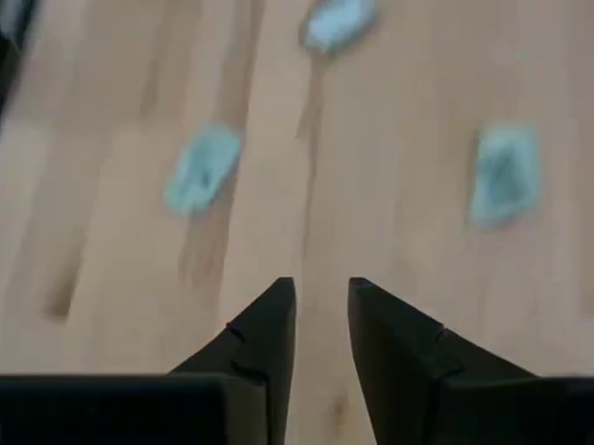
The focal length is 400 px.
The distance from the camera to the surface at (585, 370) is 19.6 centimetres.
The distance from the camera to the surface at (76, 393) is 3.4 centimetres.
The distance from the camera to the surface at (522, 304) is 20.7 centimetres.
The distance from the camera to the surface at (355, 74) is 25.1 centimetres.
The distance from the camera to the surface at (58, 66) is 28.4 centimetres.
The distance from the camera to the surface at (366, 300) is 9.0 centimetres.
